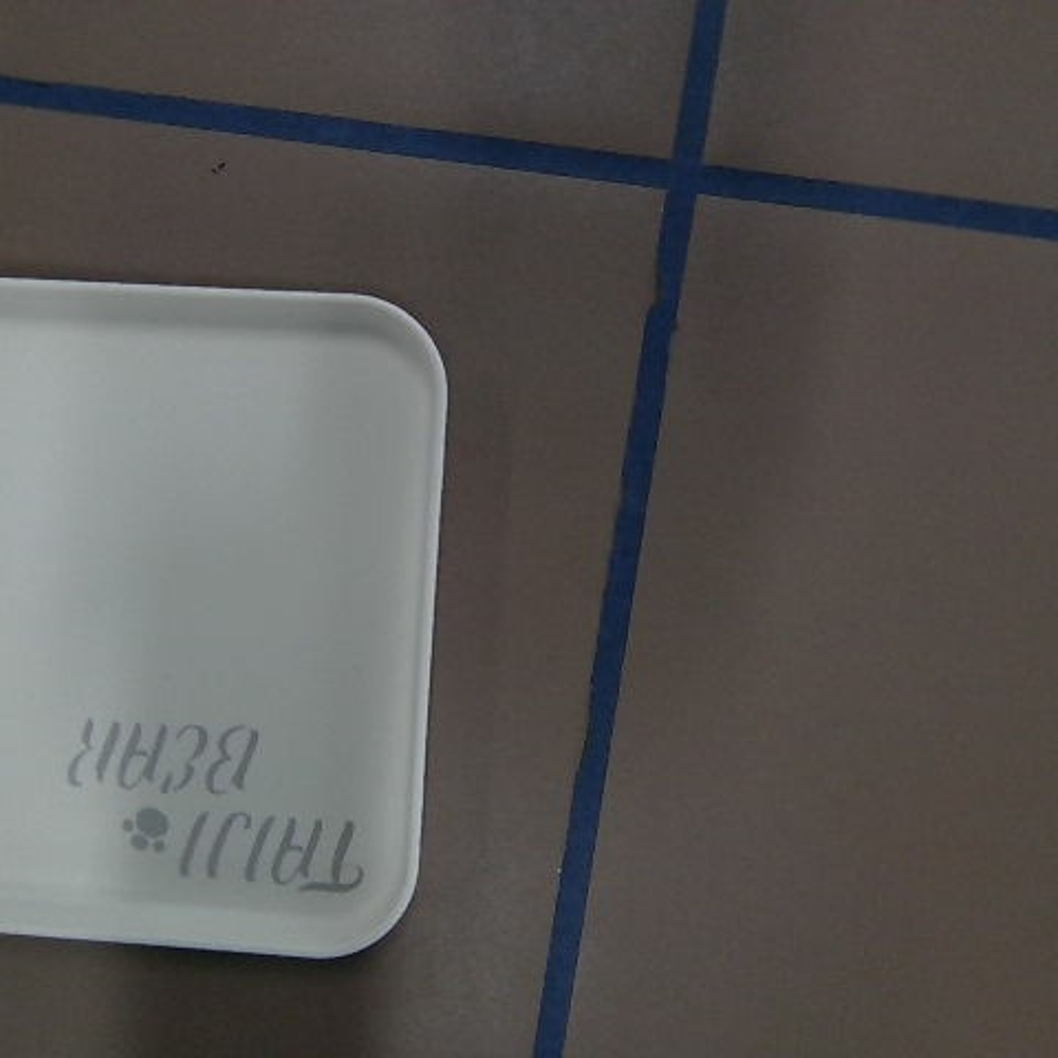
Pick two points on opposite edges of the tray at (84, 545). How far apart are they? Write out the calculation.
Physical size ~ 22.3 cm
Edge pixels: (63, 935), (93, 286)
Apparent size = sqrt((93 - 63)**2 + (935 - 286)**2) = 650 px
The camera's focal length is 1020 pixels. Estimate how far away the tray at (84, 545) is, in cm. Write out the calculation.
Distance = focal length * physical size / apparent size = 1020 * 22.3 / 650 = 35.0 cm
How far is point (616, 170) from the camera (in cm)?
34.7
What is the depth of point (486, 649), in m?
0.35
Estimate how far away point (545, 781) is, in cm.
34.8
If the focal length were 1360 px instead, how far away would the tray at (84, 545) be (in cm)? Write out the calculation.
Distance = focal length * physical size / apparent size = 1360 * 22.3 / 650 = 46.7 cm
